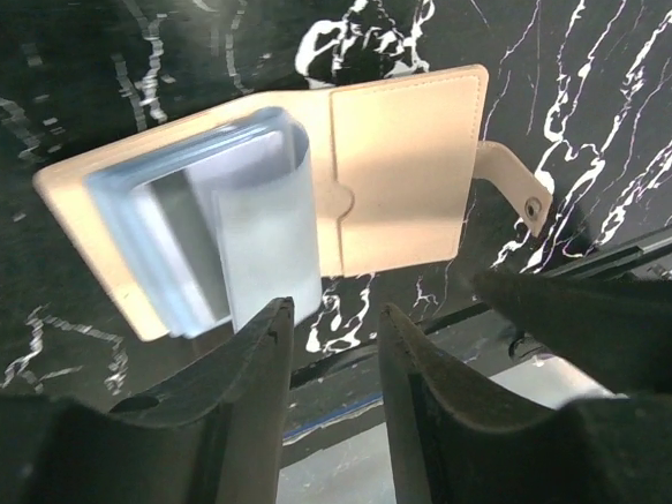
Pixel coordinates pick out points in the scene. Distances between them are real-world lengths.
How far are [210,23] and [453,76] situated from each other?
0.087 meters

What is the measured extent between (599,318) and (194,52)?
0.159m

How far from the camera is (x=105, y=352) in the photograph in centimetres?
22.9

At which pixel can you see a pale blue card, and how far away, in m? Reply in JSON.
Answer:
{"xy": [258, 228], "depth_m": 0.189}

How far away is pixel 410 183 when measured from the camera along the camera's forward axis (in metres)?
0.212

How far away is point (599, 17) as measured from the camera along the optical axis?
8.79 inches

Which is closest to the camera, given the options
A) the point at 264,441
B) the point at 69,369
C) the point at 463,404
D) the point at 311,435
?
the point at 463,404

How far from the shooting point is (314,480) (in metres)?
0.479

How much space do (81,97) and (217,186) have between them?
1.91 inches

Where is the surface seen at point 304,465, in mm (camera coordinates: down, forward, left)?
(188, 439, 27)

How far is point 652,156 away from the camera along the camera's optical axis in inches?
13.35

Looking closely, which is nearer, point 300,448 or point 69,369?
point 69,369

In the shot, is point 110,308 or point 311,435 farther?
point 311,435

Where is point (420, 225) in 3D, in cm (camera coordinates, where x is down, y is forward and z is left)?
(-1.2, 23.0, -3.9)

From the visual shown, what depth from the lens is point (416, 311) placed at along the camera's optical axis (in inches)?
13.42

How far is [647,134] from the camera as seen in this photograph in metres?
0.314

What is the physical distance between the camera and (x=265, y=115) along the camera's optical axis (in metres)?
0.169

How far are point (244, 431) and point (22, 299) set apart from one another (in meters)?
0.151
